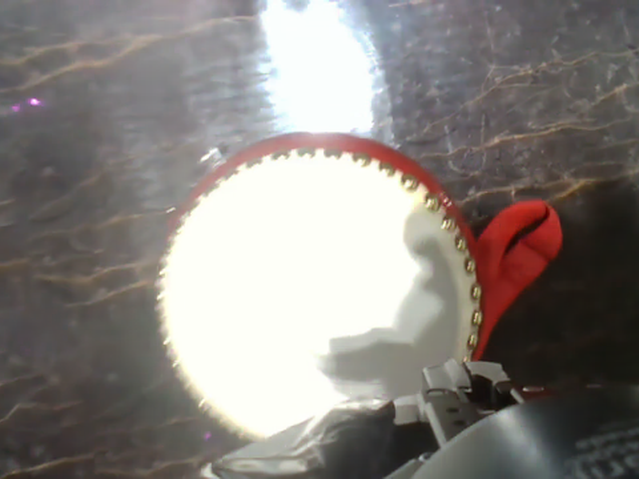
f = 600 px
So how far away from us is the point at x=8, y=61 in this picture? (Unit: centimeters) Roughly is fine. 40 centimeters or so.
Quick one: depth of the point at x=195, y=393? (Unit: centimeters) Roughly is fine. 32 centimeters, roughly.
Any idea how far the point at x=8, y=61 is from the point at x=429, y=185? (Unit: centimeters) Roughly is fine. Straight line: 28 centimeters.
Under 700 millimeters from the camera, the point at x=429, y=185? Yes
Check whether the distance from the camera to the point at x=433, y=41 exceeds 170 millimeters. Yes
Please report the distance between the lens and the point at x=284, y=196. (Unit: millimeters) The camera is 293 millimeters from the point at x=284, y=196.
